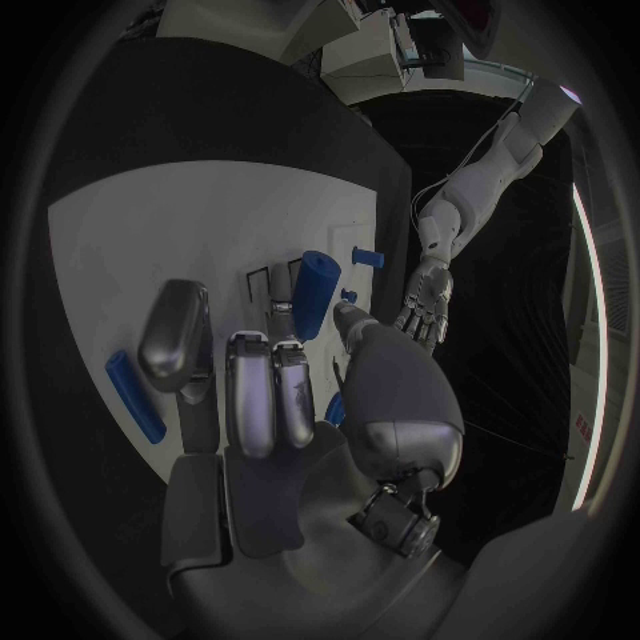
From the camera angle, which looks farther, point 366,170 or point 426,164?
point 426,164

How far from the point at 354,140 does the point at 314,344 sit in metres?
0.23

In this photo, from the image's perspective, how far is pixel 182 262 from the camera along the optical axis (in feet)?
0.30

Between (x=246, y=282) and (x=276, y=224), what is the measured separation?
0.05 m

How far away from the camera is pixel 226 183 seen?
0.10 meters

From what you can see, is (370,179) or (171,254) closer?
(171,254)

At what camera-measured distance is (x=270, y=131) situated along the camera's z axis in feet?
0.38

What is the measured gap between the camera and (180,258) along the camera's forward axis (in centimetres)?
9.0

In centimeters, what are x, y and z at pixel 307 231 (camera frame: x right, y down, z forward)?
(-0.8, -7.0, 17.2)

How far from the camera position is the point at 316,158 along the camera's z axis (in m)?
0.16

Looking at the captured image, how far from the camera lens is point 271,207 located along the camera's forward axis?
0.442ft

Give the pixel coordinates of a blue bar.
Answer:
(134, 395)

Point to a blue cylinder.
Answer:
(314, 294)

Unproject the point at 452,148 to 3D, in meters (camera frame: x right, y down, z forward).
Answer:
(0.820, -0.816, 0.699)

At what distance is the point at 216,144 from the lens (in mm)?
89

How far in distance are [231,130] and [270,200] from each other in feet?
0.18

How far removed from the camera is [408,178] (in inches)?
18.00

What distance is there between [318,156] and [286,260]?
0.10m

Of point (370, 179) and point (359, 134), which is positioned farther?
point (370, 179)
